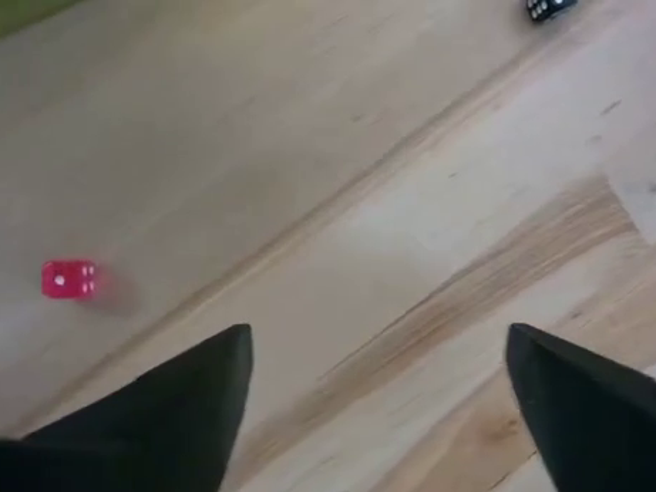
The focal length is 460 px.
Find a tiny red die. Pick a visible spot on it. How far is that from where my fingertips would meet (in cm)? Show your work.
Where the fingertips would meet: pixel (384, 340), depth ≈ 11.0 cm
Tiny red die: pixel (69, 279), depth ≈ 16.1 cm
Forward = object depth − fingertip depth = 16.1 − 11.0 = 5.1 cm
Right of the fingertips ≈ -10.6 cm
Down from the fingertips ≈ -1.2 cm
Total distance = √(forward² + right² + down²) = √(5.1² + (-10.6)² + (-1.2)²) = 11.8 cm
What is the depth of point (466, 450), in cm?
19.4
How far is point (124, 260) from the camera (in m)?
0.174
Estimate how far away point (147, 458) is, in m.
0.060
